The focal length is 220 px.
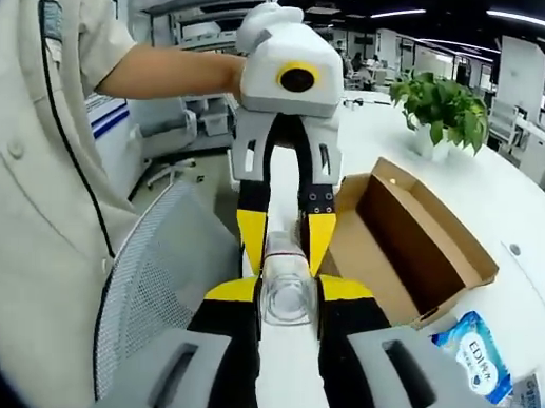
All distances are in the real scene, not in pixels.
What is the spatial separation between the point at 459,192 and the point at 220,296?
0.661m

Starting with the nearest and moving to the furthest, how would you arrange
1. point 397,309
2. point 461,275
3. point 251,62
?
point 251,62 → point 461,275 → point 397,309

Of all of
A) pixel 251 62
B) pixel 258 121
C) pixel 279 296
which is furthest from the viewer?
pixel 258 121

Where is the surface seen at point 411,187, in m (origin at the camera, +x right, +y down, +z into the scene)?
(0.326, -0.033, 0.448)

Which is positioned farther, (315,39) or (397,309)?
(397,309)

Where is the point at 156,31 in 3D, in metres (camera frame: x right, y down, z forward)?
(-1.550, -2.117, 1.887)

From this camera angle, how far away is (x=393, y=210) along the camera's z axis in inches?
13.80

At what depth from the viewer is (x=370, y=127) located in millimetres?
862

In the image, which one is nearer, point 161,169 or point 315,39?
point 315,39

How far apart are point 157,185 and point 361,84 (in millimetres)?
4795

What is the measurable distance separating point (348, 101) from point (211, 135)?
1.781m

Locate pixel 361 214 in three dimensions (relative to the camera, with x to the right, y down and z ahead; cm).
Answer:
(18.6, 2.5, 44.3)

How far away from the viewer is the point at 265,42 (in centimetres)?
11.4

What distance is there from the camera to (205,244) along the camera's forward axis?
1.109 feet

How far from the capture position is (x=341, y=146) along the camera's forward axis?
71.6cm

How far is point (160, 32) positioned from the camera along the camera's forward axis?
199.4 centimetres

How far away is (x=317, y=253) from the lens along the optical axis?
0.151 metres

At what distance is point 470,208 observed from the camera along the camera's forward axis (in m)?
0.408

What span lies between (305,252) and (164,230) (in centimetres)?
19.6

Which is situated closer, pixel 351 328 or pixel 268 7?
pixel 351 328

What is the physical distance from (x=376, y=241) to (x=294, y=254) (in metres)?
0.310

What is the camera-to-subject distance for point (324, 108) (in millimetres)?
151

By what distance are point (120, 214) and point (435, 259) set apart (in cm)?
41.4
